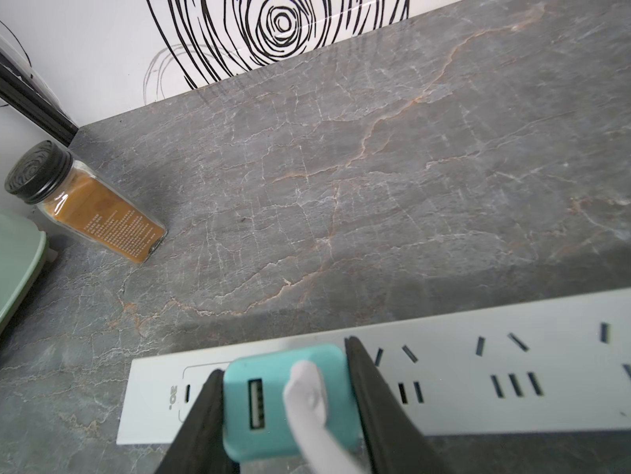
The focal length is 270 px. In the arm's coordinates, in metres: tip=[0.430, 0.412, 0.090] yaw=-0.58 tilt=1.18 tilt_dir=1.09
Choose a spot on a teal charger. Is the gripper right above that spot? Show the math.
Teal charger: pixel (256, 377)
Going straight down, the gripper lands at: (288, 388)
Gap right in the picture ≈ -0.003 m
Gap up in the picture ≈ -0.003 m
Picture right, in the arm's axes = (cos(yaw), sin(yaw)) = (cos(-0.58), sin(-0.58)) = (0.836, -0.548)
Picture up, in the arm's axes = (-sin(yaw), cos(yaw)) = (0.548, 0.836)
Move = gap right × picture right + gap up × picture up = -0.003 × (0.836, -0.548) + (-0.003) × (0.548, 0.836) = (-0.004, -0.001) m
Goal = tip + move = (0.430, 0.412) + (-0.004, -0.001) = (0.426, 0.411) m
Length of the move = √((-0.004)² + (-0.001)²) = 0.004 m
Lined up (within 0.02 m)? 0.004 < 0.02, so yes
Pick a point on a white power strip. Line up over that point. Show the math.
White power strip: pixel (564, 364)
Going straight down, the gripper lands at: (288, 388)
Gap right in the picture ≈ 0.105 m
Gap up in the picture ≈ 0.010 m
Picture right, in the arm's axes = (cos(yaw), sin(yaw)) = (cos(-0.58), sin(-0.58)) = (0.836, -0.548)
Picture up, in the arm's axes = (-sin(yaw), cos(yaw)) = (0.548, 0.836)
Move = gap right × picture right + gap up × picture up = 0.105 × (0.836, -0.548) + 0.010 × (0.548, 0.836) = (0.093, -0.049) m
Goal = tip + move = (0.430, 0.412) + (0.093, -0.049) = (0.523, 0.363) m
Length of the move = √(0.093² + (-0.049)²) = 0.105 m
Lined up before the move (within 0.02 m)? 0.105 ≥ 0.02, so no
